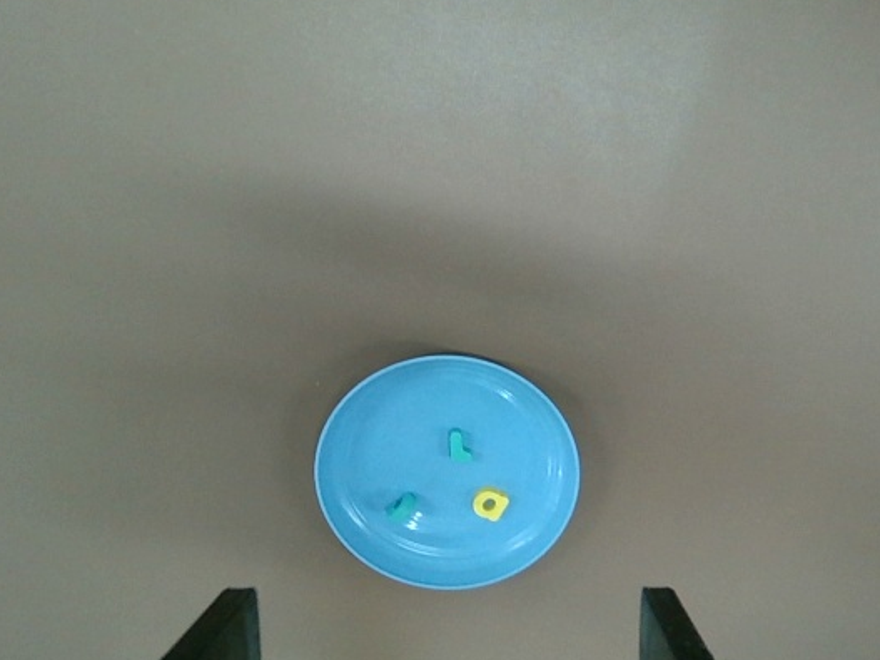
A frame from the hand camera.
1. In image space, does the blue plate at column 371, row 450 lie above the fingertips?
Yes
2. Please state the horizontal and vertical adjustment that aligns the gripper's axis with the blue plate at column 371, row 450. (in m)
0.084 m left, 0.039 m down
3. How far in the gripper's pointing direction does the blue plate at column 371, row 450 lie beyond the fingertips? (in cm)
About 33.2 cm
